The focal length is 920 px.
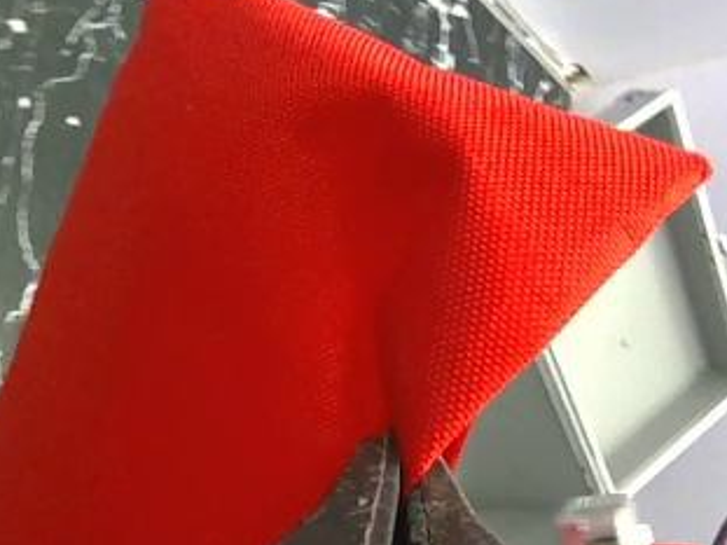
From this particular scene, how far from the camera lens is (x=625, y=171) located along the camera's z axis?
139mm

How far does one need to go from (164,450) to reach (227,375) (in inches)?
0.78

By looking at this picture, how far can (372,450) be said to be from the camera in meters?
0.138

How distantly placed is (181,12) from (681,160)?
0.325 feet

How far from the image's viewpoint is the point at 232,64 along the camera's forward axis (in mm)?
171

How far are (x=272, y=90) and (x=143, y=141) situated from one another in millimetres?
29

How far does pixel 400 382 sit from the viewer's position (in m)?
0.135

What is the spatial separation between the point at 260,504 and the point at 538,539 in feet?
1.754

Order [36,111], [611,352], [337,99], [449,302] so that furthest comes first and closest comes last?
[611,352]
[36,111]
[337,99]
[449,302]

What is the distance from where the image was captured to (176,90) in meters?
0.177

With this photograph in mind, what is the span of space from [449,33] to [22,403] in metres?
0.649

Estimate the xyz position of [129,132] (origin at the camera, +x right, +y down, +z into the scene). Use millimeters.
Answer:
(-45, -27, 181)

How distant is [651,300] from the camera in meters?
0.681

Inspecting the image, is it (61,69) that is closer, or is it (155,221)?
(155,221)

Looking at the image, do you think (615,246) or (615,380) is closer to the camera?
(615,246)

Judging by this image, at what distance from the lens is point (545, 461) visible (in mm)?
643

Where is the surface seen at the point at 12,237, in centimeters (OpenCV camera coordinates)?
(-15.9, -1.5, 42.8)

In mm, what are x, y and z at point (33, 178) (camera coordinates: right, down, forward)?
(-154, -43, 442)

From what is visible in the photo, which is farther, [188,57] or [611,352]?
[611,352]

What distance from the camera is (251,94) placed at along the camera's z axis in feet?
0.548

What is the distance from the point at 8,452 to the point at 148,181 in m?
0.065

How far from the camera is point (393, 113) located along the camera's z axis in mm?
150

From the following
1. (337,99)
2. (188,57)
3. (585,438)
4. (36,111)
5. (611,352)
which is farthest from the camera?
(611,352)
